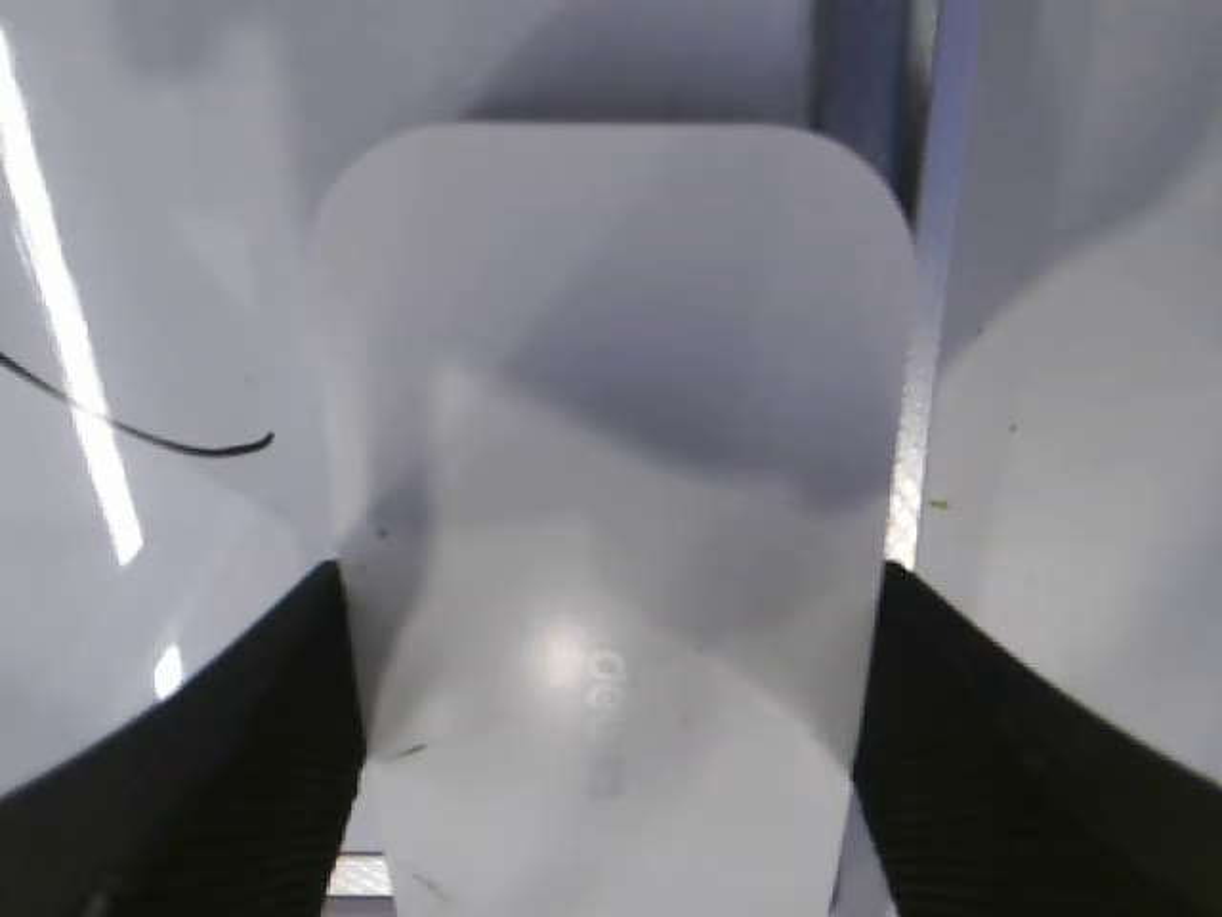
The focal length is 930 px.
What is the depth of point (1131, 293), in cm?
13.2
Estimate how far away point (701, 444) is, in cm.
10.0
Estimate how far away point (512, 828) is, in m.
0.120
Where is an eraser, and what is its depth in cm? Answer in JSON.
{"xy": [611, 480], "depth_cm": 10.1}
